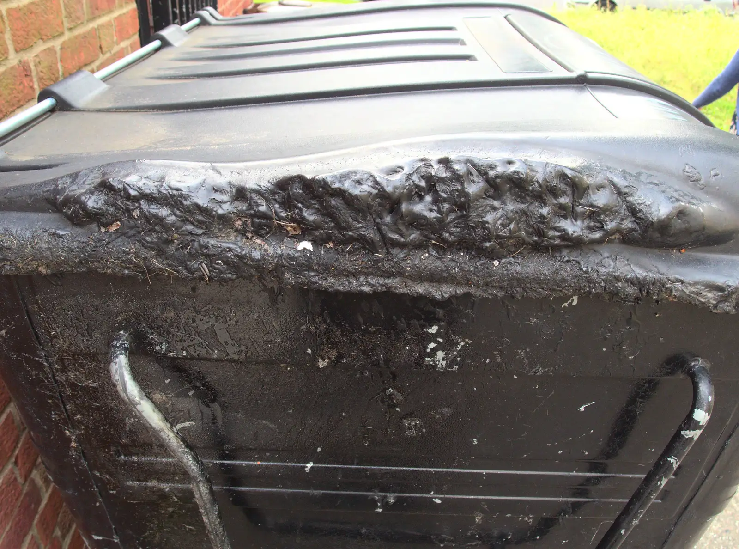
From the brick seen at (79,51) to pixel (366,228) it is 938 mm.
Out of pixel (641,145) and the brick seen at (79,51), the one further from the camera is the brick seen at (79,51).
Pixel (383,319) sits 808 mm from the camera.
